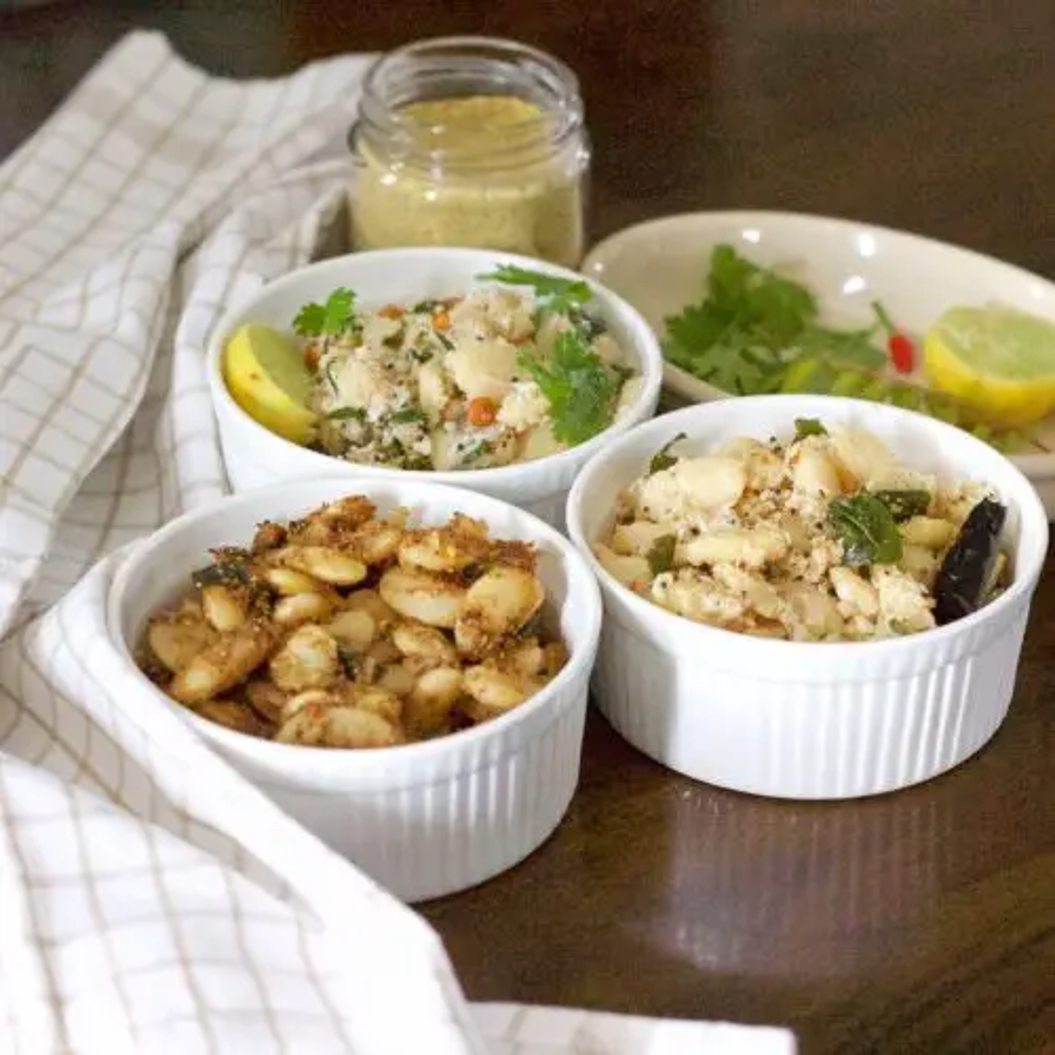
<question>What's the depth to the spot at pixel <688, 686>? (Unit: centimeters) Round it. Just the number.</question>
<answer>66</answer>
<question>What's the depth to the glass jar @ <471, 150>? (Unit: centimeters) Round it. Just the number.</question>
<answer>79</answer>
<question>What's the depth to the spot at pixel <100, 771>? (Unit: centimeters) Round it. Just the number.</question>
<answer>64</answer>
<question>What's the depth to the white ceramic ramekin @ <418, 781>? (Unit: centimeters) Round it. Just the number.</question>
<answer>62</answer>
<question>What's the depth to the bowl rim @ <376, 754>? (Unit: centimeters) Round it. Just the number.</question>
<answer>61</answer>
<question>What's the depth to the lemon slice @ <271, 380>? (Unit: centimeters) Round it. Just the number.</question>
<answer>73</answer>
